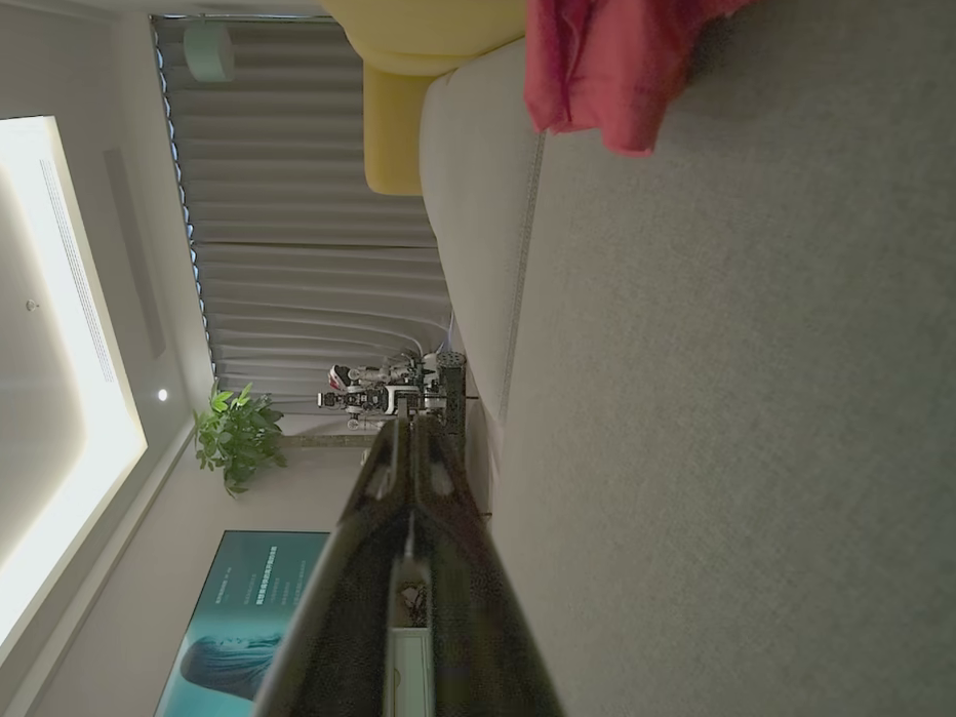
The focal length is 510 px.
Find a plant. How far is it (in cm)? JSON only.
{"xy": [237, 433], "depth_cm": 394.2}
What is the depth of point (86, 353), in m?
3.269
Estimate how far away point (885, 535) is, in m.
0.130
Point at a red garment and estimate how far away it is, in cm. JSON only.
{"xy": [611, 26], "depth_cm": 16.2}
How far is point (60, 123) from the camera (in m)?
2.905
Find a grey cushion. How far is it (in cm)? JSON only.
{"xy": [780, 484], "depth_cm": 16.1}
